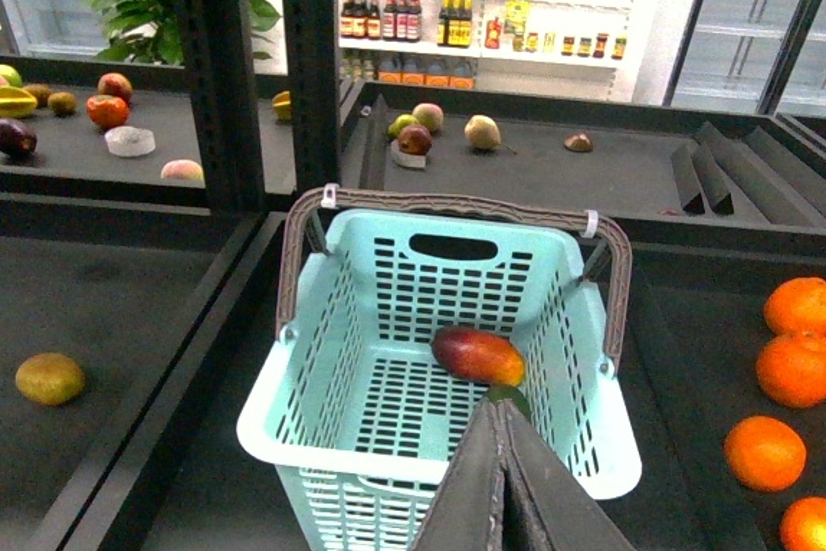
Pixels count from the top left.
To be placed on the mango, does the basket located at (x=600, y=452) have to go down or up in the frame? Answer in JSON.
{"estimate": "up"}

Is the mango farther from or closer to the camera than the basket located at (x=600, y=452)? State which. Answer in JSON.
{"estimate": "farther"}

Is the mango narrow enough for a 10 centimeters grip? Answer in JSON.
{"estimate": true}

